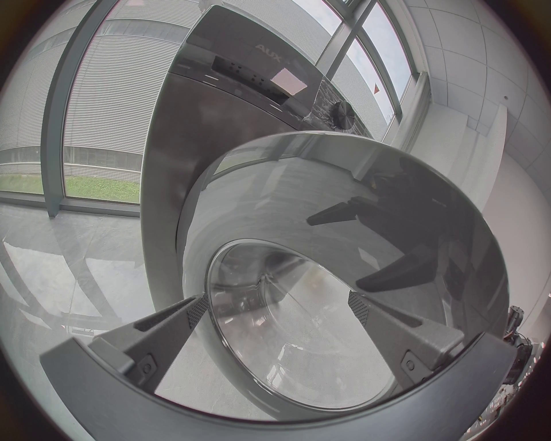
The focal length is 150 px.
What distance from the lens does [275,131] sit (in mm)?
218

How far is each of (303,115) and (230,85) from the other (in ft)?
0.408

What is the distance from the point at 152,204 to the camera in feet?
0.635

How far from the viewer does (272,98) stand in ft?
0.597

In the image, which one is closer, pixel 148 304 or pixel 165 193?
pixel 165 193

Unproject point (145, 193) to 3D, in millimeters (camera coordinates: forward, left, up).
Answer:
(178, 195, 40)

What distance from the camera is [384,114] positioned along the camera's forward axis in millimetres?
1326

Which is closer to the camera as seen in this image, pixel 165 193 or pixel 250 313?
pixel 165 193

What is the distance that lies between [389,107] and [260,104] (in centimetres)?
222.0

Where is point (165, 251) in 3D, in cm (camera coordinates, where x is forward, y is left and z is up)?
(24.9, 21.4, -6.2)

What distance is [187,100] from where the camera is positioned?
139 mm

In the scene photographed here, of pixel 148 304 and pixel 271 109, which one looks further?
pixel 148 304

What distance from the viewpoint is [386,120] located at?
139.0 cm

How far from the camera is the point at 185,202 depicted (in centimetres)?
20.9

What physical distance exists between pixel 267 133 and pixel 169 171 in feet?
0.518

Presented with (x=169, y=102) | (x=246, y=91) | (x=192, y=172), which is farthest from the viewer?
(x=192, y=172)

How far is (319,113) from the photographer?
0.730 ft

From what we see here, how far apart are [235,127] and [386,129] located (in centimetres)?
227.5

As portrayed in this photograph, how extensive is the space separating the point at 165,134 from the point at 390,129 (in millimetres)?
2426

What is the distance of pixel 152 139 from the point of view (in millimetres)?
146

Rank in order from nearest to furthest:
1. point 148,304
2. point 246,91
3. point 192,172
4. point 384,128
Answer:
point 246,91, point 192,172, point 148,304, point 384,128

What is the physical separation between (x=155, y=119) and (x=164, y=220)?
0.156 meters

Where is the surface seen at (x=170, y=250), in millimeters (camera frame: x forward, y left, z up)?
(252, 204, -59)
